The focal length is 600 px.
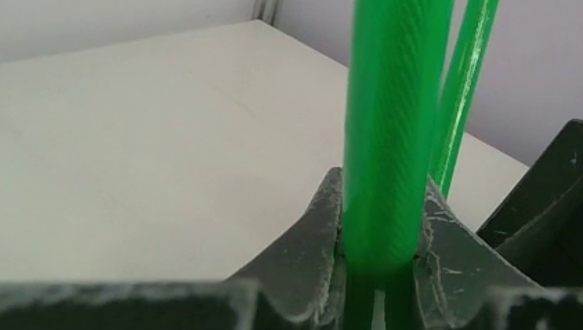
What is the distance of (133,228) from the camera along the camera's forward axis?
1.594 ft

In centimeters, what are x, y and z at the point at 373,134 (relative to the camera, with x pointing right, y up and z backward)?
(1.1, 0.4, -7.9)

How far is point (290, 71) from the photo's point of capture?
793 mm

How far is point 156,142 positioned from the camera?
586 millimetres

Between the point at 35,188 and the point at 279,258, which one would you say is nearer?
the point at 279,258

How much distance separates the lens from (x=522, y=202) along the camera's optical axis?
8.93 inches

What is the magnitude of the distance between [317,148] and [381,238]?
1.834 feet

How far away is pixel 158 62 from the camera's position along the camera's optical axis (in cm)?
72.2

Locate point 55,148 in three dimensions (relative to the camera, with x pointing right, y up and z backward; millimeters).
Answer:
(-197, 16, -547)

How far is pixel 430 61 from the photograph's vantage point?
0.072m

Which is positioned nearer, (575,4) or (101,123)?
(101,123)

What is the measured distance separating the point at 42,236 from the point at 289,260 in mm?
409

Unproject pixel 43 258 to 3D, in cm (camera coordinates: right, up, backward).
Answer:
(-16.5, -6.2, -44.3)

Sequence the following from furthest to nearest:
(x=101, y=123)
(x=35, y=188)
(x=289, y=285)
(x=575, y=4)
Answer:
(x=575, y=4) → (x=101, y=123) → (x=35, y=188) → (x=289, y=285)

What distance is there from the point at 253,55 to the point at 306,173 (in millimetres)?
262

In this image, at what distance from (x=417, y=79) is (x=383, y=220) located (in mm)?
23

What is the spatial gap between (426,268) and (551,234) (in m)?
0.162

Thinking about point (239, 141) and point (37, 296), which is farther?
point (239, 141)

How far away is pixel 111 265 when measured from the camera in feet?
1.475

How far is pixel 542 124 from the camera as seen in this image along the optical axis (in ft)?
2.449

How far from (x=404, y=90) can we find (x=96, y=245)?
0.423m

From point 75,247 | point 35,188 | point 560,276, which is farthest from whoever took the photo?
point 35,188

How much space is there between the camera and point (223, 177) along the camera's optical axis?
56.5 cm
